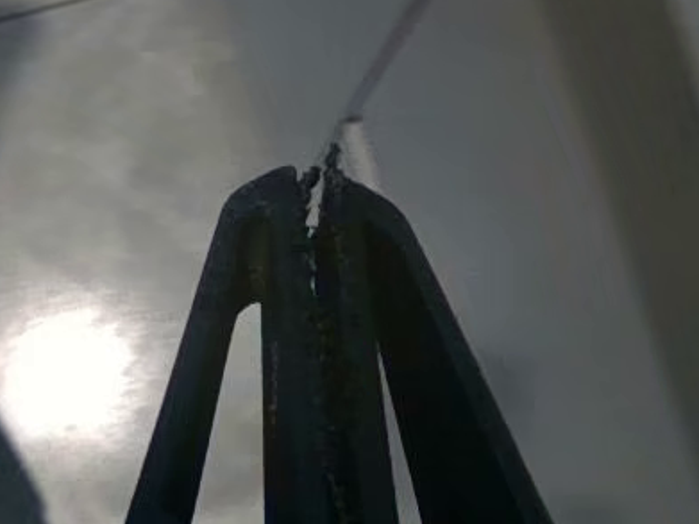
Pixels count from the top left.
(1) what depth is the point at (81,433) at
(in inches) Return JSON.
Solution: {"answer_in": 37.3}
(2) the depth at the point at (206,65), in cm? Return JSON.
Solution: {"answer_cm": 99.8}
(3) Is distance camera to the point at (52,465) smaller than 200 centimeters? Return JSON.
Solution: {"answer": true}
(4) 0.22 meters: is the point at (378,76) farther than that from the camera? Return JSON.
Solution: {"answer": true}
